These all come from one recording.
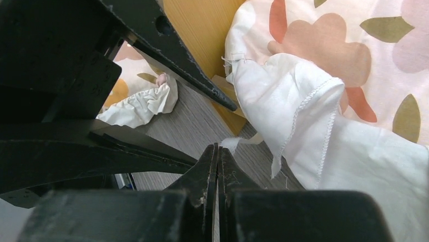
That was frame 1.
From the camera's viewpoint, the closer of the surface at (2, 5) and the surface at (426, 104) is the surface at (2, 5).
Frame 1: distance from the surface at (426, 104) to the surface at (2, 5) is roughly 0.21m
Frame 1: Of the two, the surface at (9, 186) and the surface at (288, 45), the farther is the surface at (288, 45).
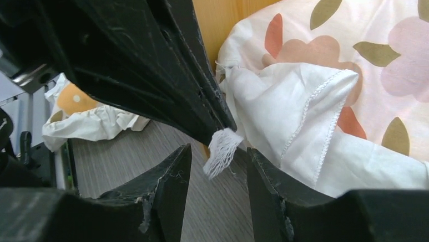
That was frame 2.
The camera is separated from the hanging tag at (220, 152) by 0.11m.
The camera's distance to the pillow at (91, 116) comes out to 0.33m.
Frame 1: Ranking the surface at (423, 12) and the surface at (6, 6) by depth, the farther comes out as the surface at (423, 12).
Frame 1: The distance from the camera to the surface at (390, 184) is 0.14m.
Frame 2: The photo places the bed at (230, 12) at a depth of 0.22m.
